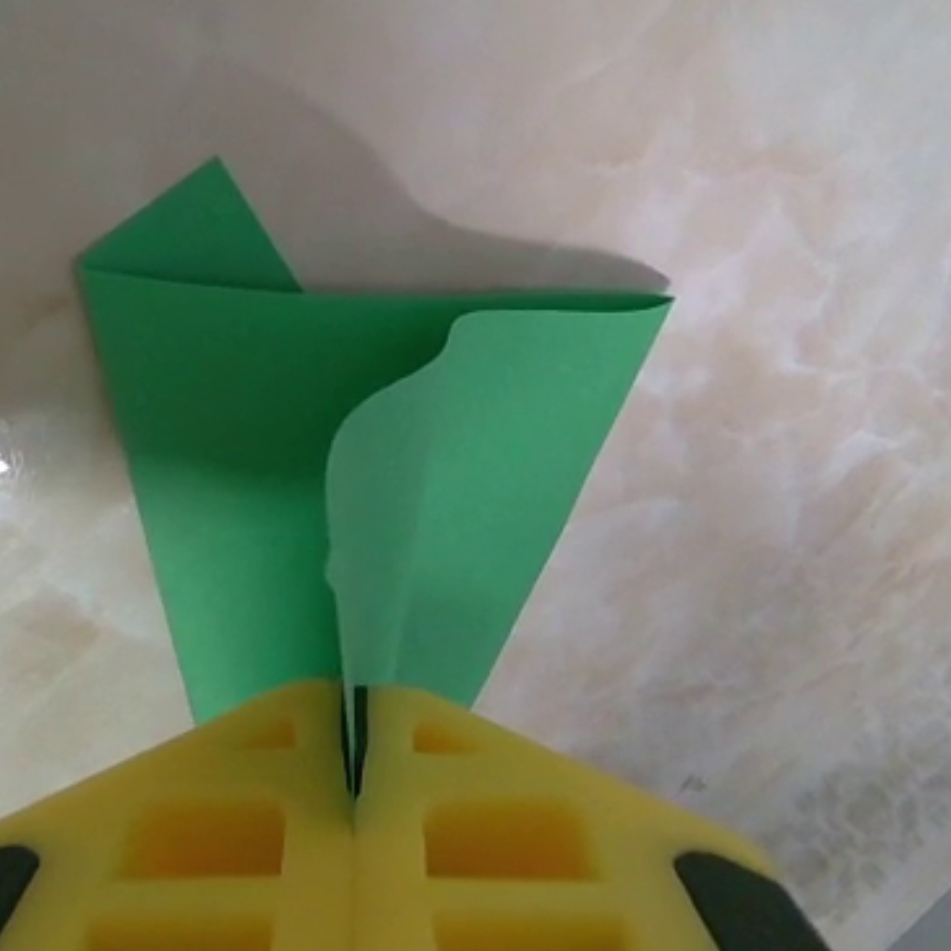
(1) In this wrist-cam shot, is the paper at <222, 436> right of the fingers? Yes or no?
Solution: No
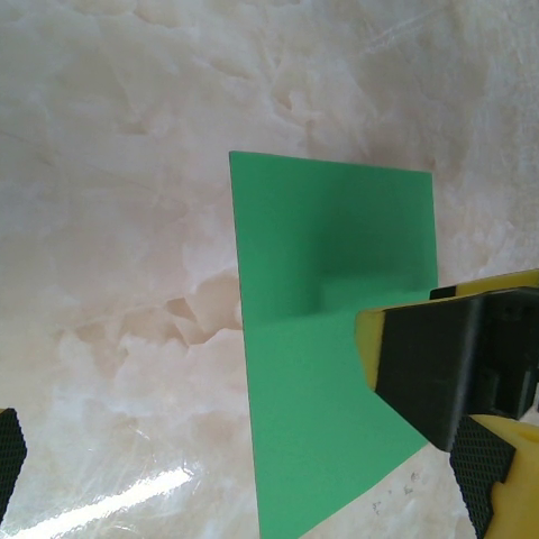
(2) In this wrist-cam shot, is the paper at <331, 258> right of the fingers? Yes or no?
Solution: Yes
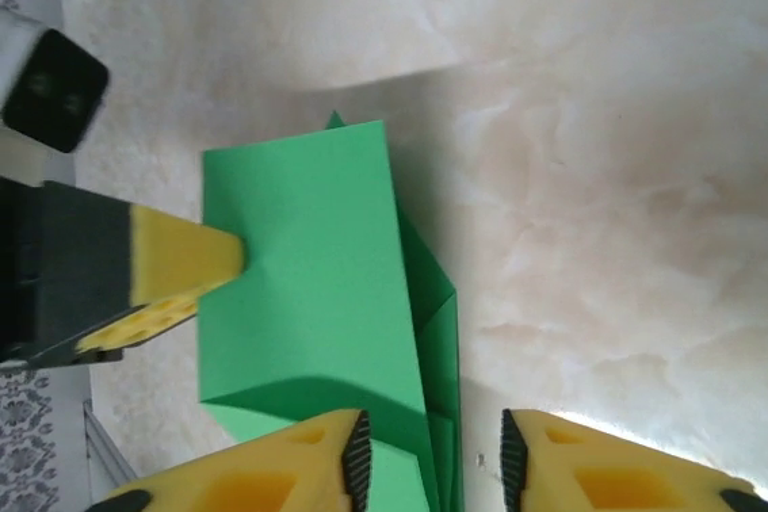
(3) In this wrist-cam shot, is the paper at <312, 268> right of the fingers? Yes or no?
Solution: No
